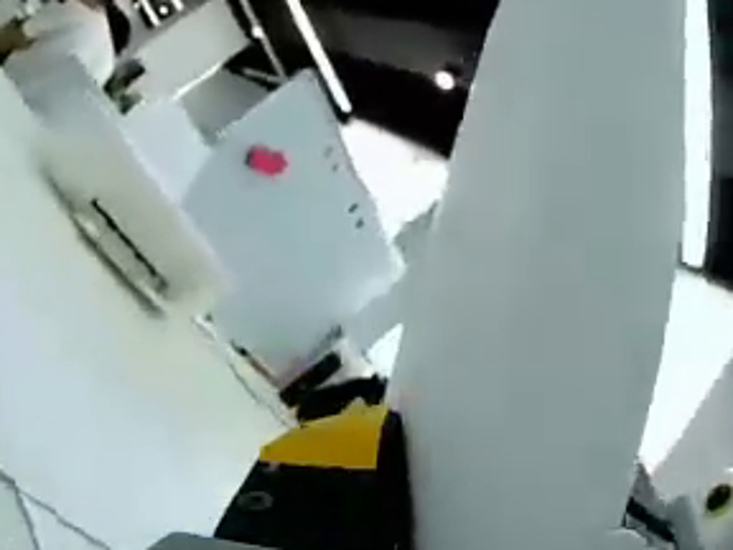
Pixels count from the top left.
* **farthest of the loose sheet near (72, 390) and the spot at pixel (691, 411):** The spot at pixel (691, 411)
* **depth at the spot at pixel (72, 248):** 65.8 cm
* **the spot at pixel (16, 375) camera distance:** 30.6 cm
* **viewer distance to the spot at pixel (8, 49):** 160.9 cm
* **direct distance the spot at pixel (240, 141)–the loose sheet near (72, 390):** 98.1 cm
* **3D distance between the spot at pixel (209, 497) and the spot at pixel (8, 49):** 197.4 cm
* **the spot at pixel (663, 423) distance to camera:** 241.6 cm
